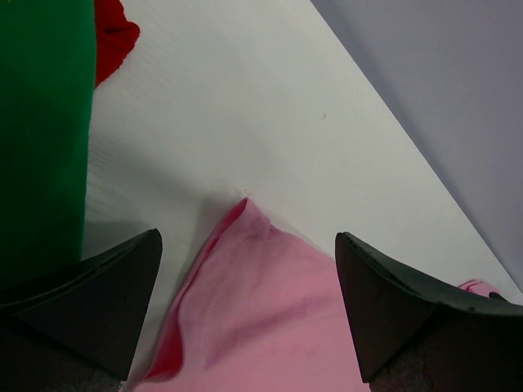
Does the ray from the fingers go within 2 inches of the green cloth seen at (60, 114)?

No.

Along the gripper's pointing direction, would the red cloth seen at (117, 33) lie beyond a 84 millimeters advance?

No.

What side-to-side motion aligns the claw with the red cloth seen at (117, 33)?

51 millimeters to the left.

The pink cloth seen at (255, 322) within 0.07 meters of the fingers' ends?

No.

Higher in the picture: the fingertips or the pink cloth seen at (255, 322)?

The fingertips.

